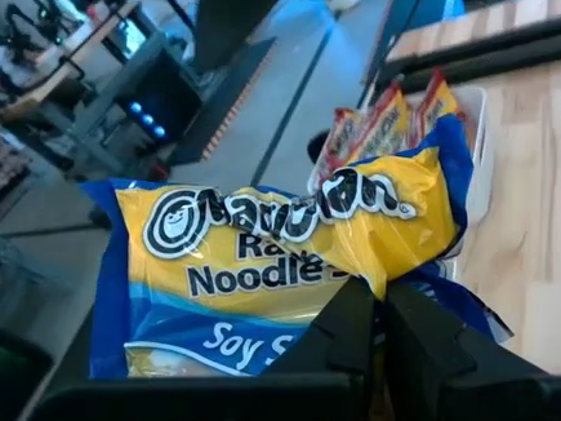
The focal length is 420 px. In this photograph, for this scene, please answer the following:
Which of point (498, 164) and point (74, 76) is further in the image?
point (74, 76)

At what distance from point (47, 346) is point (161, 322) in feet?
9.977

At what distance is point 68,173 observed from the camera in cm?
401.6

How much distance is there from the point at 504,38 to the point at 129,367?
64.6 centimetres

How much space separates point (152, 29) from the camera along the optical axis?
13.108 feet

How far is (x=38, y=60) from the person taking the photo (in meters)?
3.453

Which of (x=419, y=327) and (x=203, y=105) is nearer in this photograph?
(x=419, y=327)

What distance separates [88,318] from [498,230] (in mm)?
2706

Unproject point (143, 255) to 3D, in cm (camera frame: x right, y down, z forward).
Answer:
(-4.0, 1.3, 12.9)

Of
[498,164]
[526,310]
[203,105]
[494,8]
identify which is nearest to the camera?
[526,310]

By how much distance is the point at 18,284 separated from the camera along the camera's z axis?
121.06 inches

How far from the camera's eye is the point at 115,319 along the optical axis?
132mm

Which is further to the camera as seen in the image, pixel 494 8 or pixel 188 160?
pixel 188 160

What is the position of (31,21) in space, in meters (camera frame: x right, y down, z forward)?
(-1.925, -1.479, 3.568)

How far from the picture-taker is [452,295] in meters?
0.100

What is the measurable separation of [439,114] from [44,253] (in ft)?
13.040

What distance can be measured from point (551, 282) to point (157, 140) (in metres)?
3.704

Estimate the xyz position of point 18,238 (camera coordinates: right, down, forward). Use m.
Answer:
(-2.524, 0.275, 4.412)

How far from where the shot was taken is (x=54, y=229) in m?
3.986

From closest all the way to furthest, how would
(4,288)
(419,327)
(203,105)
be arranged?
(419,327), (4,288), (203,105)

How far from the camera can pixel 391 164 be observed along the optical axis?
0.344 ft

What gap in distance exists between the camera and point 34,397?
2462mm

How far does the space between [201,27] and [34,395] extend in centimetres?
286.8
